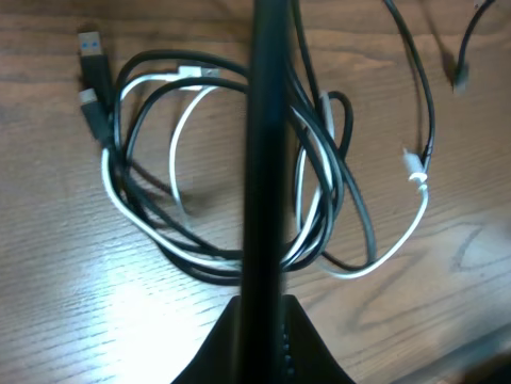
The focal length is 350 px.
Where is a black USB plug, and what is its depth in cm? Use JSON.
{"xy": [96, 74], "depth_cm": 20.0}
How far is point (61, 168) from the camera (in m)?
0.205
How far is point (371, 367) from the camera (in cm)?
34.2
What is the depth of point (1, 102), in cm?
18.8
